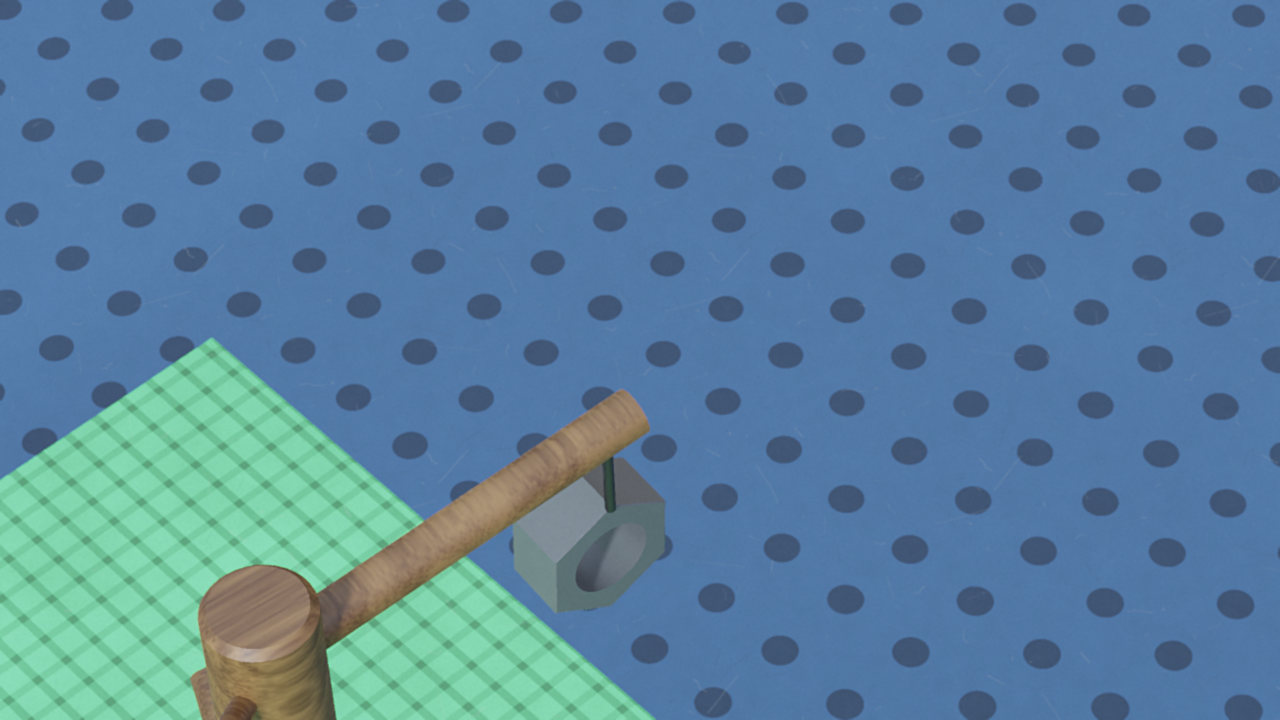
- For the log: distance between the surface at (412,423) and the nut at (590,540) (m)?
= 1.54
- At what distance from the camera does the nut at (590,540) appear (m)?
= 0.92
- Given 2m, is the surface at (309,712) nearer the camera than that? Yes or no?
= Yes
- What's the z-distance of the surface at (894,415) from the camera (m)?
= 2.45
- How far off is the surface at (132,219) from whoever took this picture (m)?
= 2.58
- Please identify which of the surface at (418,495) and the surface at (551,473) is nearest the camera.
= surface at (551,473)
